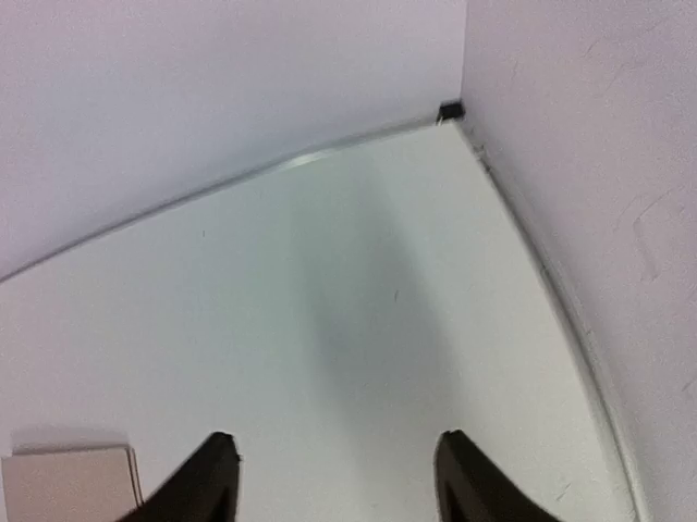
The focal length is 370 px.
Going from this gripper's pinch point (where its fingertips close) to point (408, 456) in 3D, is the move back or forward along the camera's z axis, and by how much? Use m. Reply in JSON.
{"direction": "forward", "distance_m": 0.188}

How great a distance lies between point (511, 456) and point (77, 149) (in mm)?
550

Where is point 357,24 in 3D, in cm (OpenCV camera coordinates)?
(1.7, -24.7, 33.6)

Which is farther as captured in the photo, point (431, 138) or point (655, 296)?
point (431, 138)

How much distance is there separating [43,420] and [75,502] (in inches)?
4.64

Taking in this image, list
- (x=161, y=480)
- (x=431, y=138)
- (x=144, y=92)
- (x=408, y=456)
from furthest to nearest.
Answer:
1. (x=431, y=138)
2. (x=144, y=92)
3. (x=408, y=456)
4. (x=161, y=480)

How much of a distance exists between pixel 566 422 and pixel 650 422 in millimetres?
78

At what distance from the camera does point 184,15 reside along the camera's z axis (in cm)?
27.8

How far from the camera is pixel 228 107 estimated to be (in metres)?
0.382

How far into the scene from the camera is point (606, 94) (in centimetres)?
19.5

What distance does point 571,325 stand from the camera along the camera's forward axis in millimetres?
307

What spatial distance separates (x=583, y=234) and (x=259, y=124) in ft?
1.191

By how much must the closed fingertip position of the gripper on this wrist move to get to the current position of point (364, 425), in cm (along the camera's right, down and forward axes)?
(2.1, 8.9, 20.7)

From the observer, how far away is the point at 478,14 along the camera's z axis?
0.313 meters

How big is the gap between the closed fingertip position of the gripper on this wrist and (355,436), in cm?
22.6

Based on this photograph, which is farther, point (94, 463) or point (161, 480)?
point (94, 463)

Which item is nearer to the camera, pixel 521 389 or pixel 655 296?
pixel 655 296

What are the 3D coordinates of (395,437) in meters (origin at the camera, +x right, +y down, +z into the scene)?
(0.046, 0.149, 0.291)

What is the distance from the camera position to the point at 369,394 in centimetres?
31.3

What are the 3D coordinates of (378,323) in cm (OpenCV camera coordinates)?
(3.5, 5.7, 34.3)

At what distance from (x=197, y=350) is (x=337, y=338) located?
145 millimetres

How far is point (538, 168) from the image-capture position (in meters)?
0.320

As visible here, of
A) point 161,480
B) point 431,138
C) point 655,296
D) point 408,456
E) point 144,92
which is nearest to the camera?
point 161,480

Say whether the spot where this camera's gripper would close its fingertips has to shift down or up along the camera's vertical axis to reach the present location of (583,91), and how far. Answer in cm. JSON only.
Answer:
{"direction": "up", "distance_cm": 17.8}

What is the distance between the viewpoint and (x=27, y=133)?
30.7cm

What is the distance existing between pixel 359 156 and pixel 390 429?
31.2 centimetres

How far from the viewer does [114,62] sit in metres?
0.290
